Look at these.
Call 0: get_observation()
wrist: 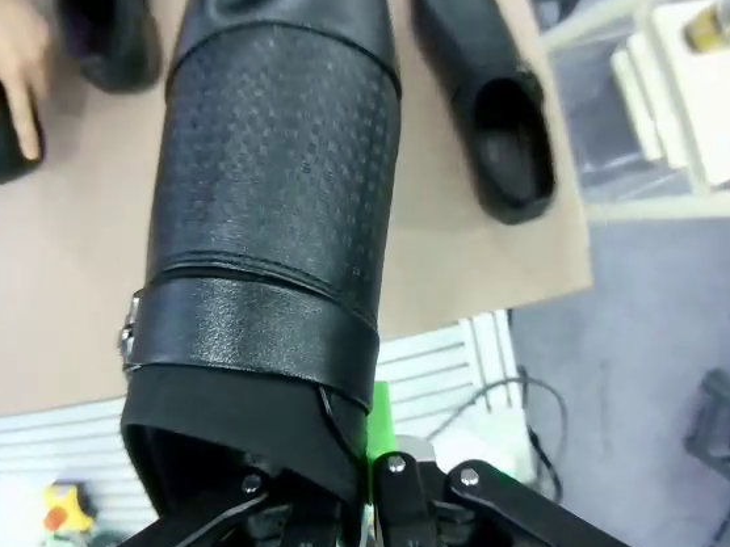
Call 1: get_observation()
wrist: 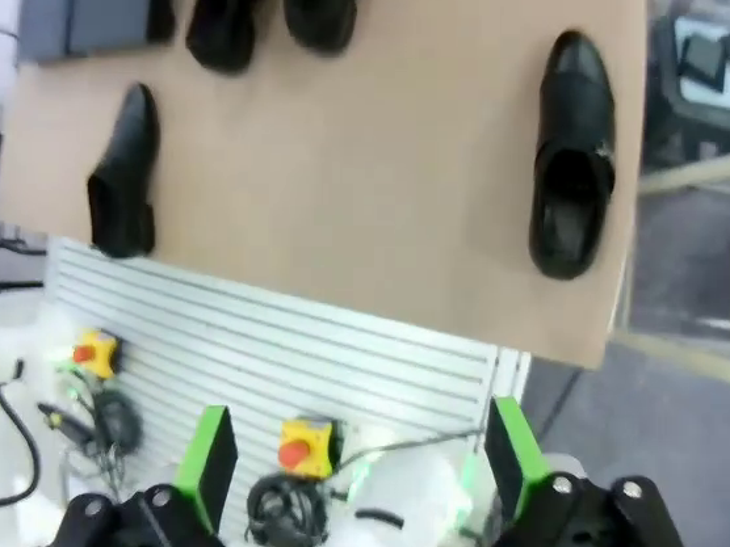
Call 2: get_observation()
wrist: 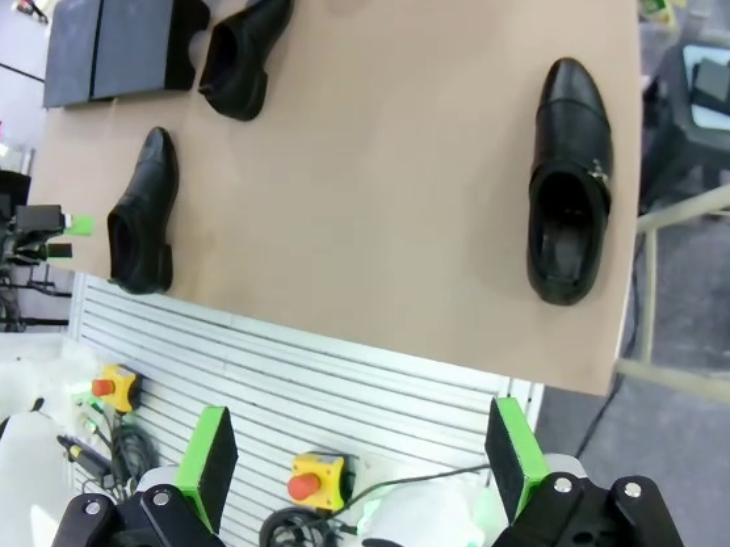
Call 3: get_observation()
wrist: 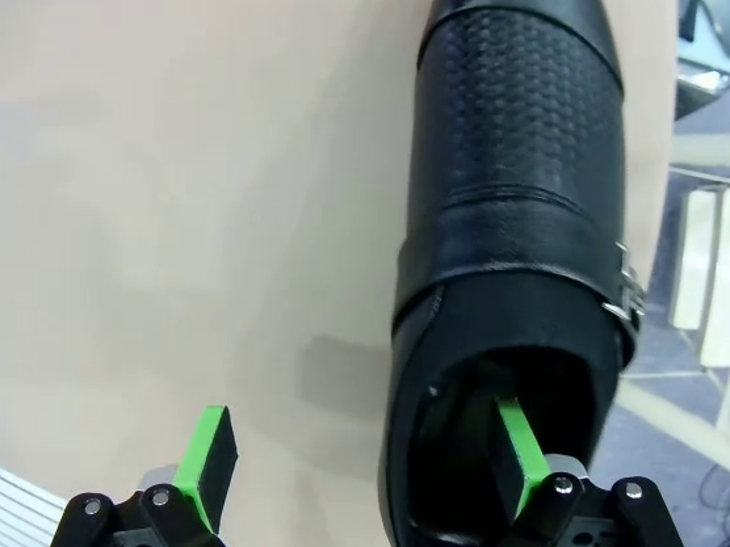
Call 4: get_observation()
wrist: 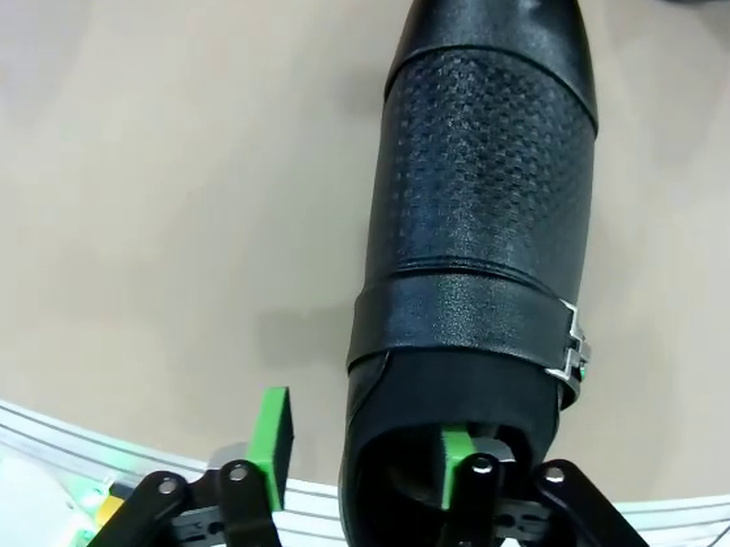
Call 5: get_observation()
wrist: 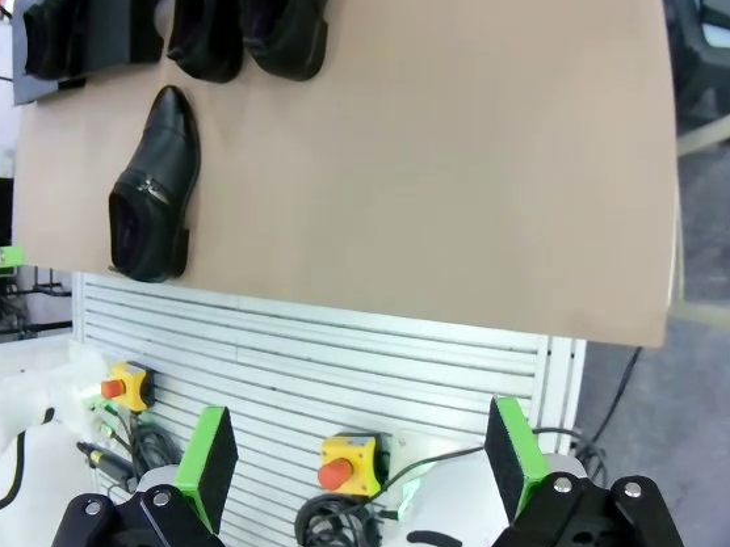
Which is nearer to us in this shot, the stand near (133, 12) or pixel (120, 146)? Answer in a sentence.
The stand near (133, 12) is nearer the lens.
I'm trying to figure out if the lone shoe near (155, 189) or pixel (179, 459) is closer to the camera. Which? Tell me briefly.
The lone shoe near (155, 189), by the look of it.
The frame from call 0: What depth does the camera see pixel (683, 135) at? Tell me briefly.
Roughly 657 mm.
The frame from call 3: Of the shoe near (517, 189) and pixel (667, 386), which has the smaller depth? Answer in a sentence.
The closer one is the shoe near (517, 189).
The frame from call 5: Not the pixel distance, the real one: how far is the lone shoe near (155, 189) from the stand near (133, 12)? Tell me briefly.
About 286 mm apart.
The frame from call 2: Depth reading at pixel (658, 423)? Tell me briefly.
1152 mm, roughly.
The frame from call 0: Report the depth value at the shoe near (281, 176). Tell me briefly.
Roughly 108 mm.
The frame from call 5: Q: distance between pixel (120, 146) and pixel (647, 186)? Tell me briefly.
Looks like 737 mm.
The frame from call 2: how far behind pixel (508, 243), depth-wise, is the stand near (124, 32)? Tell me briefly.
About 178 mm further away.
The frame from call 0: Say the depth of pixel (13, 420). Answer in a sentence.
The camera is 685 mm from pixel (13, 420).
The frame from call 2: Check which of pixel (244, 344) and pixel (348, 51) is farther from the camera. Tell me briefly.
Pixel (244, 344), by depth.
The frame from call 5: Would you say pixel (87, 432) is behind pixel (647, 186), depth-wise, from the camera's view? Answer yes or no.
Yes
